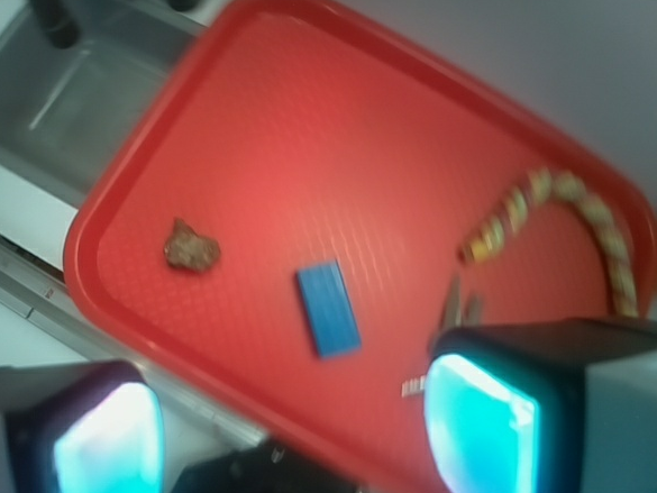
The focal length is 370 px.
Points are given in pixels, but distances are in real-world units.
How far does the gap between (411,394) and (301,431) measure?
0.079 meters

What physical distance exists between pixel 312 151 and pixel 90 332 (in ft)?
0.652

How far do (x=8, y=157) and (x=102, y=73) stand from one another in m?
0.096

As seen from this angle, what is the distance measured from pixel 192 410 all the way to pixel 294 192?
164 mm

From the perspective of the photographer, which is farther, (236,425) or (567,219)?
(567,219)

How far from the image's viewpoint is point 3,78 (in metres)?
0.256

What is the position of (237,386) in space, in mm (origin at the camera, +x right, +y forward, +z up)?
(-58, 233, -91)

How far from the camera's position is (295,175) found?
10.67 inches

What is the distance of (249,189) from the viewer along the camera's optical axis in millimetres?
264

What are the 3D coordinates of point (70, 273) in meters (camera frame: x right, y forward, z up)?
(-0.167, 0.222, -0.017)

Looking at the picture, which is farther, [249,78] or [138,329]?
[249,78]

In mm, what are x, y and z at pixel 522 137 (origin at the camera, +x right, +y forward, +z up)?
(156, 302, 87)

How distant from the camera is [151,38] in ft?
0.915

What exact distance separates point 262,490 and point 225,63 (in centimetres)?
29.9

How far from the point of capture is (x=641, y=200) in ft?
0.996

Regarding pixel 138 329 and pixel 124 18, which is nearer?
pixel 138 329

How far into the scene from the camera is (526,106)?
1.009ft

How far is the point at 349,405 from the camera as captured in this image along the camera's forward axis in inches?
9.74

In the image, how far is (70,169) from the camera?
252 millimetres

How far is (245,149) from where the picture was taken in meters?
0.269

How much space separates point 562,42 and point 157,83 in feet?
1.150
